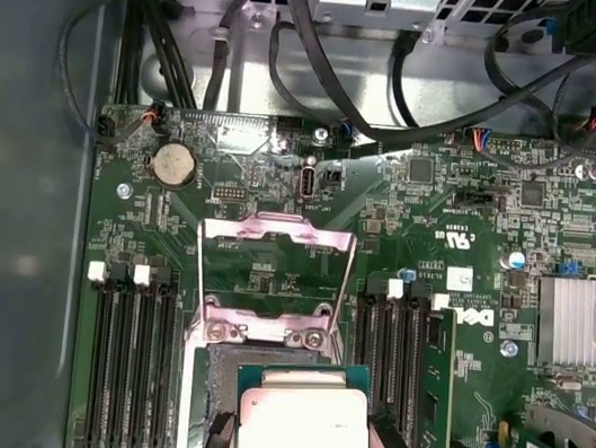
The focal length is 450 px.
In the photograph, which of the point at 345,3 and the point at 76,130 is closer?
the point at 345,3

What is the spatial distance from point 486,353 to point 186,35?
23.0cm

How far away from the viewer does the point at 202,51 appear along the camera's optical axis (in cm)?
24.7

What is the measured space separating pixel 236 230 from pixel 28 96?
9.1cm

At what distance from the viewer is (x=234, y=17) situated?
243 millimetres

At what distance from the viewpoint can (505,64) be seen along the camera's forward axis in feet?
0.839

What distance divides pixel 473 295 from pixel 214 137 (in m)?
0.152

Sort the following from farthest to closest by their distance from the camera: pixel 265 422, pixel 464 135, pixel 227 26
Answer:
pixel 227 26 → pixel 464 135 → pixel 265 422

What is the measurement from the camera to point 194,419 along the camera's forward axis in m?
0.205

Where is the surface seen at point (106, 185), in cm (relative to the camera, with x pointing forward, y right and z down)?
(21.7, -9.5, -1.9)

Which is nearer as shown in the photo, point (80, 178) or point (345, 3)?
point (345, 3)

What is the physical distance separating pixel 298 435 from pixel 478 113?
0.562 feet

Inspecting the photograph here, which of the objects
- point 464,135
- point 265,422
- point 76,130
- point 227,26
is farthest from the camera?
point 227,26

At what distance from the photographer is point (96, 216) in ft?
0.705

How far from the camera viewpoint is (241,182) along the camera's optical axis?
0.223 metres

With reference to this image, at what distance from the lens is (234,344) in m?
0.208

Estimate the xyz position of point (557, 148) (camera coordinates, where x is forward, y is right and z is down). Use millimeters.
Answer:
(238, 134, -39)

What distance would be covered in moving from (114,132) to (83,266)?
0.223ft

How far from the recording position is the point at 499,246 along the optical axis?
229 millimetres

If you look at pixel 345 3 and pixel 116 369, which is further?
pixel 116 369

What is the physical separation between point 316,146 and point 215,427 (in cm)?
14.3

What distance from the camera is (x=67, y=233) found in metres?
0.198

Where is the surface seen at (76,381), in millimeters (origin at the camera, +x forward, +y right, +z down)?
(202, -105, 75)
